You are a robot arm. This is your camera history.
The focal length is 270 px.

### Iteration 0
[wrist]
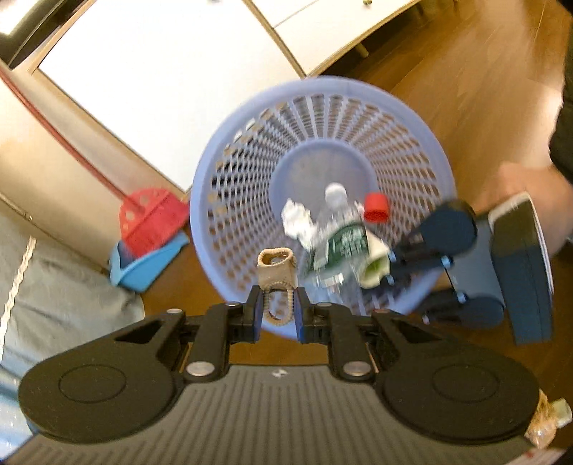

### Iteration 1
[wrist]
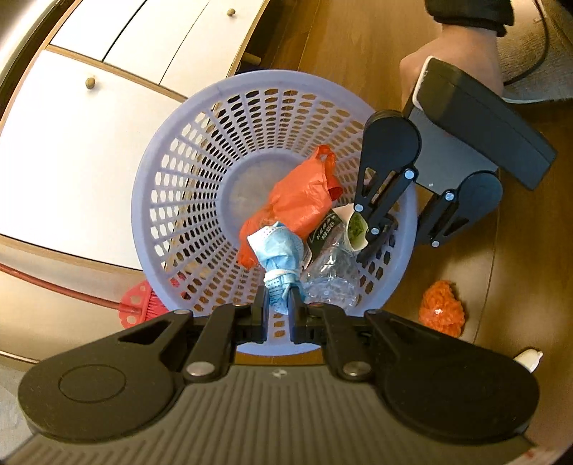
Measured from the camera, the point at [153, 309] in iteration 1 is 65.9 centimeters away.
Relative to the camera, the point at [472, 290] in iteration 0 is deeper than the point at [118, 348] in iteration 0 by 11.9 centimeters.
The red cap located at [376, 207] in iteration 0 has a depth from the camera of 31.5 centimeters.
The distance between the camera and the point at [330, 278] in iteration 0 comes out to 28.9 centimeters.
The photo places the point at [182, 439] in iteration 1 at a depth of 3.9 centimeters.
